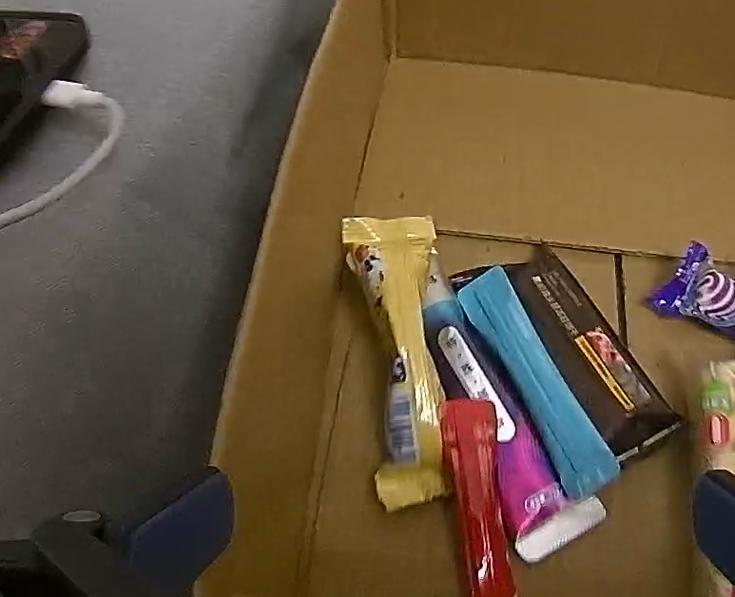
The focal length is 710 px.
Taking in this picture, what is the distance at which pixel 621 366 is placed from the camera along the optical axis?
282mm

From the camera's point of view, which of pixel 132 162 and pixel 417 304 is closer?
pixel 132 162

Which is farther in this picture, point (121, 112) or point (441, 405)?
point (441, 405)

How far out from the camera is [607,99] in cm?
38.8

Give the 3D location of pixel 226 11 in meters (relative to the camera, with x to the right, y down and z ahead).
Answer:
(-0.066, -0.128, 0.297)

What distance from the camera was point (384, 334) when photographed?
28.8cm

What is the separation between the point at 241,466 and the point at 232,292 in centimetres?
10.9

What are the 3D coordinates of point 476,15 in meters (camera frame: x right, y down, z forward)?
(0.059, -0.162, 0.378)

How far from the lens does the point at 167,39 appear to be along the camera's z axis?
275 millimetres

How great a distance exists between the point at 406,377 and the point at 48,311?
13.6cm

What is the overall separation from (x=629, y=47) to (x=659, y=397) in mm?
215

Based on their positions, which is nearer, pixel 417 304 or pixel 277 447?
pixel 277 447

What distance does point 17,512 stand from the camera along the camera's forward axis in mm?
204

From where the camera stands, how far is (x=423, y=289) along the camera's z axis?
29.1 cm

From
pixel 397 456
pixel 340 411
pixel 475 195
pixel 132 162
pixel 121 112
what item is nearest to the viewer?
pixel 121 112

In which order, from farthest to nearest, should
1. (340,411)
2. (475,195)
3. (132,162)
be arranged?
(475,195), (340,411), (132,162)

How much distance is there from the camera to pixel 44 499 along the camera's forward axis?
212mm

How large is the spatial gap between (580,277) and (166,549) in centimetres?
26.1

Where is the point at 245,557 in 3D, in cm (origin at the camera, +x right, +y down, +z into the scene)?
(-3.7, 7.5, 19.6)

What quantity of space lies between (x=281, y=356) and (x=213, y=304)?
0.058 meters

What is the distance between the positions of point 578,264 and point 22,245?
24.7 cm

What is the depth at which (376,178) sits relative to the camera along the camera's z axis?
0.360 meters

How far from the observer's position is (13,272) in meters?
0.214
